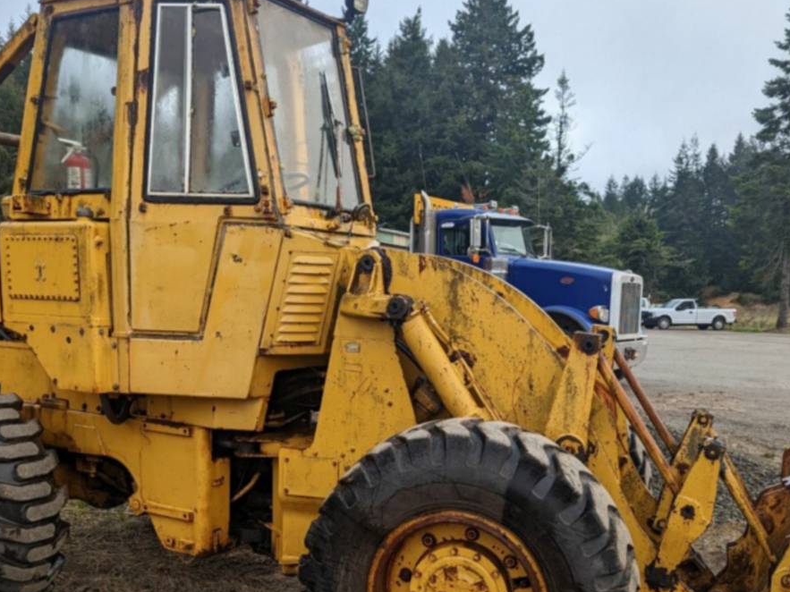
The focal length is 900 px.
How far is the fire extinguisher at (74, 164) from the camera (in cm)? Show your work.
Edge pixels: (73, 139), (80, 191)
True size: about 24.4 cm
Size in the image = sqrt((80 - 73)^2 + (191 - 139)^2) = 52 px
Distance = focal length * true size / size in the image = 900 * 24.4 / 52 = 422.3 cm
